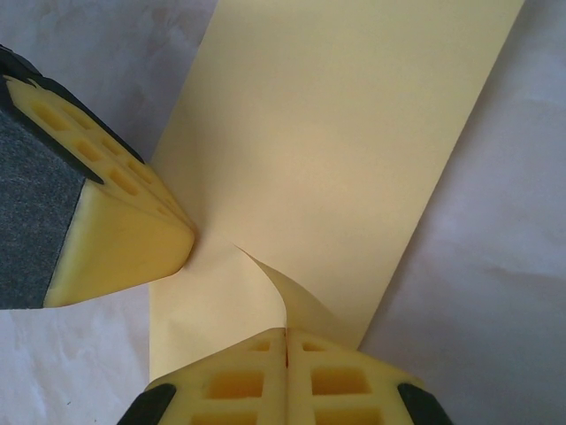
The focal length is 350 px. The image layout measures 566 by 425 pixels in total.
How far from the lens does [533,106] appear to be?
0.259 feet

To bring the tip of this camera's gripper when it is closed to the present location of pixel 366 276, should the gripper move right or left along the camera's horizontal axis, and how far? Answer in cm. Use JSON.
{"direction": "right", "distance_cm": 2.1}

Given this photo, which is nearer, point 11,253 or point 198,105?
point 11,253

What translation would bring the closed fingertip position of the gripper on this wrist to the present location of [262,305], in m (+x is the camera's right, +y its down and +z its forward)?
(-0.007, -0.010, 0.007)

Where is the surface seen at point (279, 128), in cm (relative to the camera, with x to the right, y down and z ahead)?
(-0.1, -2.7, 10.9)

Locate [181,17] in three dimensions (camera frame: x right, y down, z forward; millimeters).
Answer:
(-41, -80, 139)

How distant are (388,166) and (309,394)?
2.31 inches

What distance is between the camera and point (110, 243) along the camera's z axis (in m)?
0.088

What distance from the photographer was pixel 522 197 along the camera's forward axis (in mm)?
77

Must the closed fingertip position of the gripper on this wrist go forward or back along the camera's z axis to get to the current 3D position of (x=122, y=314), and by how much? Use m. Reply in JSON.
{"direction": "forward", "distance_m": 0.034}

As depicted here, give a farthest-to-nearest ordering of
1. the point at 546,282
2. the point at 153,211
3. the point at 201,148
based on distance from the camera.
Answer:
the point at 201,148
the point at 153,211
the point at 546,282

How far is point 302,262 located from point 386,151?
3.8 cm

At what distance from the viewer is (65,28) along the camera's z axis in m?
0.179

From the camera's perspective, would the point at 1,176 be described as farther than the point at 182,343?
No

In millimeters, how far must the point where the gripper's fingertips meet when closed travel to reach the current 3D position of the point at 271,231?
33

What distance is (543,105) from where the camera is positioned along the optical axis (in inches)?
3.08

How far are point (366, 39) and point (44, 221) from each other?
0.320 ft

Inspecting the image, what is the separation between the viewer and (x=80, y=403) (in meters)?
0.130

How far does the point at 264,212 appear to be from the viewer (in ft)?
0.349

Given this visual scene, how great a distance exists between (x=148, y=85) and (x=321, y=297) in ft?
0.363

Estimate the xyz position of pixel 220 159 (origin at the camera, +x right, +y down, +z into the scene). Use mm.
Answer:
(-21, -19, 118)

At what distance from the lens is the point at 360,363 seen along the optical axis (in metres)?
0.071

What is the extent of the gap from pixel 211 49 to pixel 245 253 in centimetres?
7.8

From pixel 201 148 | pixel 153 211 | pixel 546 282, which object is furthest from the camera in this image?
pixel 201 148

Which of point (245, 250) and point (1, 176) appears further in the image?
point (245, 250)

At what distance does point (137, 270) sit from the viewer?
0.323 ft

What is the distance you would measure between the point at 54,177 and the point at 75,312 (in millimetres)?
84
